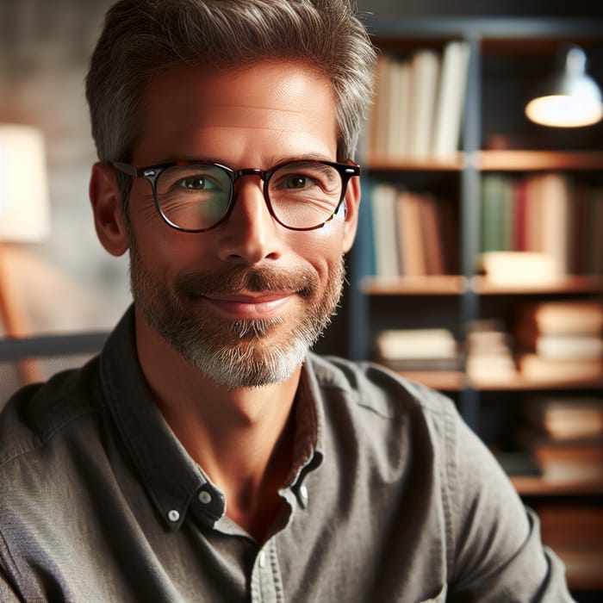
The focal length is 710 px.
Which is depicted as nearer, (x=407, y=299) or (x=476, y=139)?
(x=476, y=139)

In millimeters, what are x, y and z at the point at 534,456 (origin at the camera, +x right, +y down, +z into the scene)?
(961, 638, 2908)

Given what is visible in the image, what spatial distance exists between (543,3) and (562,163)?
3.02ft

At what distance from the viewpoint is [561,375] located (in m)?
2.83

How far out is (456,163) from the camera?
2.81 meters

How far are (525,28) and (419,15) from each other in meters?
0.63

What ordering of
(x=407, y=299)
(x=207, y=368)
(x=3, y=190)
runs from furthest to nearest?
(x=407, y=299) → (x=3, y=190) → (x=207, y=368)

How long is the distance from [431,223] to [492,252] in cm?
28

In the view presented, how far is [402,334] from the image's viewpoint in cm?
289

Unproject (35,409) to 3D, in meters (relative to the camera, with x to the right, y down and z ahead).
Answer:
(-0.37, 0.15, 0.99)

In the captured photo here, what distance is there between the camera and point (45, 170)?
315cm

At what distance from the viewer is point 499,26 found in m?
2.78

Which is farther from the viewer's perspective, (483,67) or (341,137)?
(483,67)

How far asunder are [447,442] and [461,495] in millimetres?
87

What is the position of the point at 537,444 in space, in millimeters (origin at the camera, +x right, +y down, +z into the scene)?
(967, 585, 2893)

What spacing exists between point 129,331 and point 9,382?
0.71 ft

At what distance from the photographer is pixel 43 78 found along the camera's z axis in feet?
10.3

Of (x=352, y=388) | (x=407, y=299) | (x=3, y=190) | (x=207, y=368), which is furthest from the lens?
(x=407, y=299)

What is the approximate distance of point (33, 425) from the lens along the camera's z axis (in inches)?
37.4

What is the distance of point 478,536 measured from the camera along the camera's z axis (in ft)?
3.59

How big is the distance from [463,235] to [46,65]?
6.44 feet

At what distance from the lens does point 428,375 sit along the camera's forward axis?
2.84 metres
